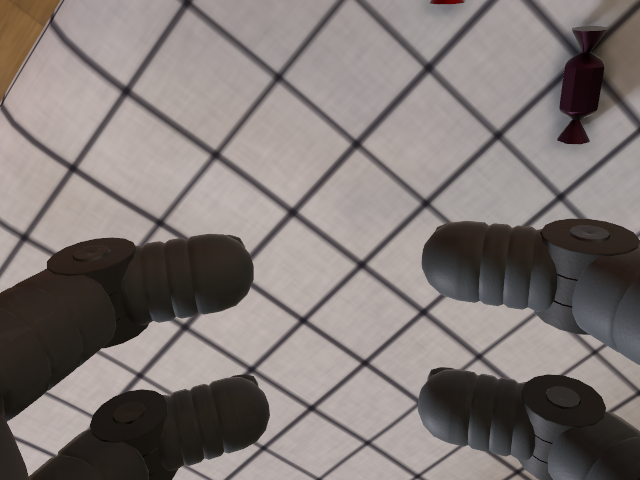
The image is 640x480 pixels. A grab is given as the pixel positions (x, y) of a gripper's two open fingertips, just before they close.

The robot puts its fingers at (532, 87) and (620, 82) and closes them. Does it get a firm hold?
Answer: Yes

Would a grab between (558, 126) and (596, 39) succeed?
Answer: No

